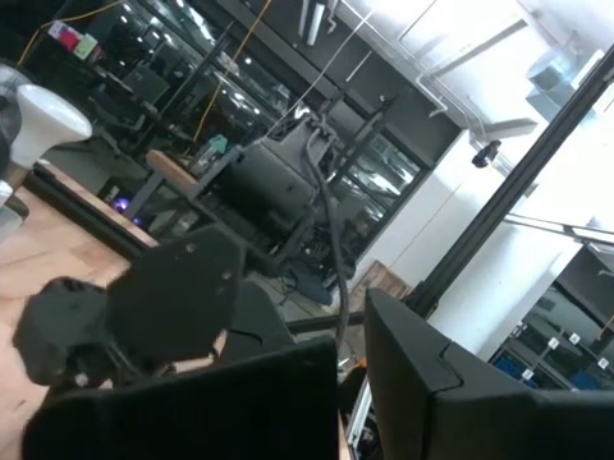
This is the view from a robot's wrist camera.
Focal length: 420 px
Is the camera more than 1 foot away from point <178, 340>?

no

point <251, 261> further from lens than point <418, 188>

no

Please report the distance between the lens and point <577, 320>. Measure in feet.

13.5

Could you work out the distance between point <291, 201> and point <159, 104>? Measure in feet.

13.1

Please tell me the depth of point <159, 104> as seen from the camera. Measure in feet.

12.7

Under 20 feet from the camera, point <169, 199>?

yes

